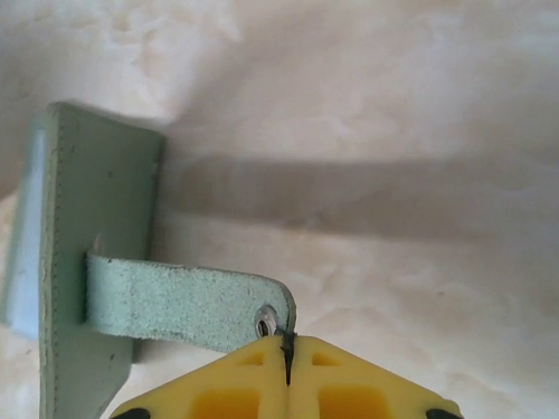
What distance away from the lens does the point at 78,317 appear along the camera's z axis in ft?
0.44

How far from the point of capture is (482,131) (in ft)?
0.41

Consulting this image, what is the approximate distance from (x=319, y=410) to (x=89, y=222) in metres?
0.10

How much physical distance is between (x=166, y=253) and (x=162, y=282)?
0.07 metres

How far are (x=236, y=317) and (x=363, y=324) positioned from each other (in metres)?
0.05

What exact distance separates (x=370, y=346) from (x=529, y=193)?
0.07 m

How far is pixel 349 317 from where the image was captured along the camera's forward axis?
0.14 m

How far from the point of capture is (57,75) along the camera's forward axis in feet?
0.78

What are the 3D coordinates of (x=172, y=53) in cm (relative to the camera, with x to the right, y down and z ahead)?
(-4.7, -6.9, 19.2)

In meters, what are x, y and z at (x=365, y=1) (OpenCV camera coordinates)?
(0.029, -0.070, 0.145)

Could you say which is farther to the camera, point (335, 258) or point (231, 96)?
point (231, 96)

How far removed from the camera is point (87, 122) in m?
0.13

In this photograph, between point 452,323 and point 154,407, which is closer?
point 154,407

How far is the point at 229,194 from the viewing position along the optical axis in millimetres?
172

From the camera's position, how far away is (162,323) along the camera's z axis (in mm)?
121

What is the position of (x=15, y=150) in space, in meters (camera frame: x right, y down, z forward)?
(-0.155, -0.035, 0.257)

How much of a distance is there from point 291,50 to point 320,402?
0.13 meters

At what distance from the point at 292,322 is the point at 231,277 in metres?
0.02

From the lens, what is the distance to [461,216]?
5.01 inches

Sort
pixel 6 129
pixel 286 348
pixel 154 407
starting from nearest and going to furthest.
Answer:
pixel 154 407, pixel 286 348, pixel 6 129

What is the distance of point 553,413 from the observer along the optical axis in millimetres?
114

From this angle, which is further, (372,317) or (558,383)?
(372,317)

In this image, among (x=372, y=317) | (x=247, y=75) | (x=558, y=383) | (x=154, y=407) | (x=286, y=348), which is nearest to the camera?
(x=154, y=407)
